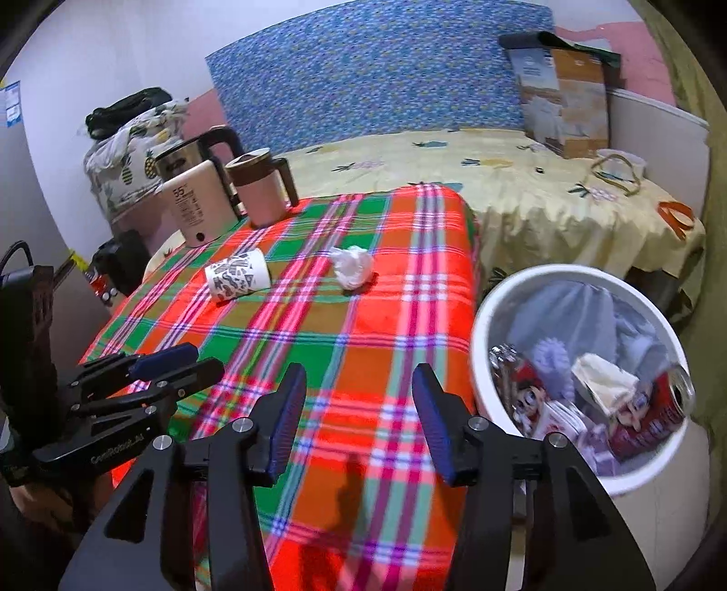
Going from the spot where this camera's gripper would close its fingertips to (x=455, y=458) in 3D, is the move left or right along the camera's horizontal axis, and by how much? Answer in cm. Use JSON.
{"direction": "right", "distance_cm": 2.7}

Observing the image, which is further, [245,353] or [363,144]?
[363,144]

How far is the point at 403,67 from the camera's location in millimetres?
999

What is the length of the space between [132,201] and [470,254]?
1.298 meters

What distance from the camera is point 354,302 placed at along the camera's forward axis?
276 millimetres

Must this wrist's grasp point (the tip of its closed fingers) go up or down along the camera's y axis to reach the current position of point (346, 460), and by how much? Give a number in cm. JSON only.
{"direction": "down", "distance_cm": 6.8}

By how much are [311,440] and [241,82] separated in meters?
1.720

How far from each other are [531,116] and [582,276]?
1251 mm

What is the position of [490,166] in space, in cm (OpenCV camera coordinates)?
(42.5, -42.4, 73.0)

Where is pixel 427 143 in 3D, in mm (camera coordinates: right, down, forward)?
(325, -711, 1083)

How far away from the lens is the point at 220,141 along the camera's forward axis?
43.7 cm

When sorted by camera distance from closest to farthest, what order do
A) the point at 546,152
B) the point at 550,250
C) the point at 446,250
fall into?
the point at 446,250 → the point at 550,250 → the point at 546,152

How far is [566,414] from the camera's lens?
0.179 metres

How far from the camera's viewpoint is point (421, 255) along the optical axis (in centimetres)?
31.2

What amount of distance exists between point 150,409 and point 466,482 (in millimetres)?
139

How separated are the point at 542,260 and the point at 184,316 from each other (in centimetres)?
70.6

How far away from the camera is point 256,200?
17.75 inches

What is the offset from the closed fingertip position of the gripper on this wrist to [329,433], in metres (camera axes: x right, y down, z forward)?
(-0.019, 0.055, 0.051)

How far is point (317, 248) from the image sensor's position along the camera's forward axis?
0.373 m

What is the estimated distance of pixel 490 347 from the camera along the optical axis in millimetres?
233

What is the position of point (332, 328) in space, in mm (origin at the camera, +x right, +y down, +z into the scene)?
(-20, 25, 256)

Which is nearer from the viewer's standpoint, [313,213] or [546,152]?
[313,213]

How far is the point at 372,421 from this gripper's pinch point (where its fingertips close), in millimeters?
71

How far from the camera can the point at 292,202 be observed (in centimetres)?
45.7

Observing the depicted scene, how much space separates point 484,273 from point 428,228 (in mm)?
315

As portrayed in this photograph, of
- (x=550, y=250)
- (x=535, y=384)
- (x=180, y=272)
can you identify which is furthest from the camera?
(x=550, y=250)

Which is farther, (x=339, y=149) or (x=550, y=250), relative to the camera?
(x=339, y=149)
